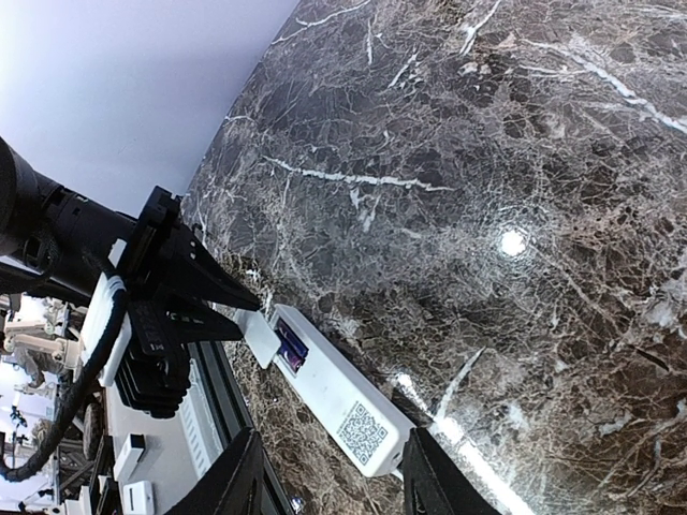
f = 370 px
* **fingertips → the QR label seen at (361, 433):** 0.099 m
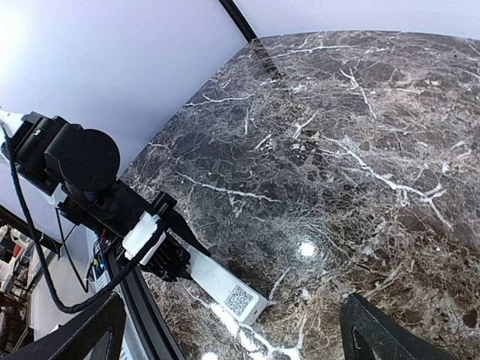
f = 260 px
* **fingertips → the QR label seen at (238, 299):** 0.178 m
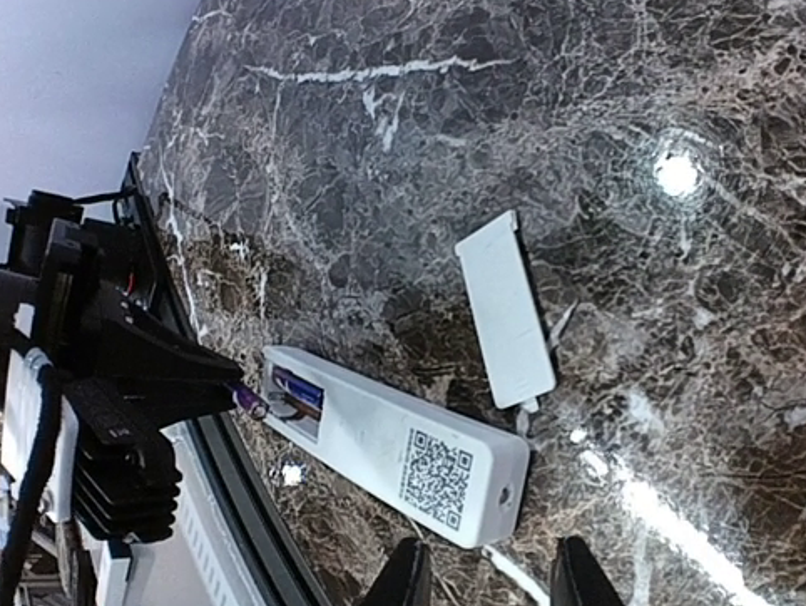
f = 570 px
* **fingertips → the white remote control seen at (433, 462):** 0.080 m
